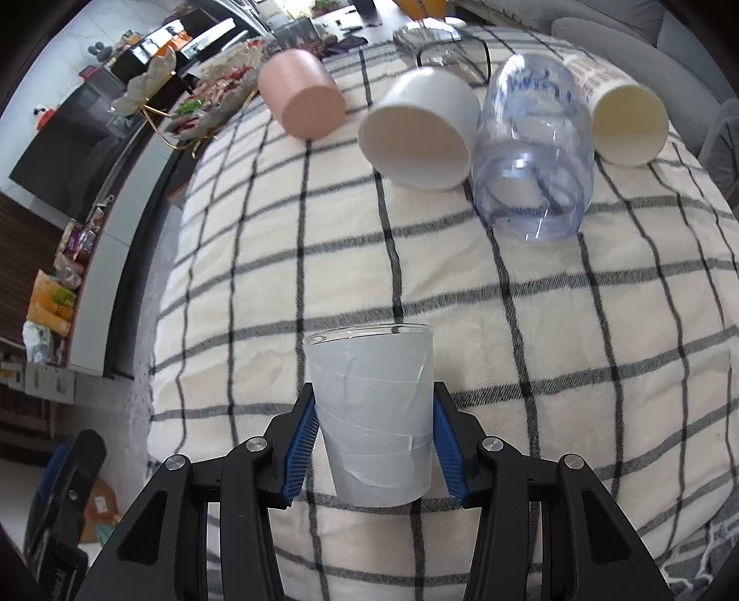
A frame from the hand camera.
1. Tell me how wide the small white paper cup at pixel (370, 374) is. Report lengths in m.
About 0.04 meters
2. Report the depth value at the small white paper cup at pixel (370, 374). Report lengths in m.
About 0.09 meters
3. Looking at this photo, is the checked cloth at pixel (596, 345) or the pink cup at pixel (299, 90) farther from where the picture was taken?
The pink cup
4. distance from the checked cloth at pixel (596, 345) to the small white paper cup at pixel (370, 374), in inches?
About 5 inches
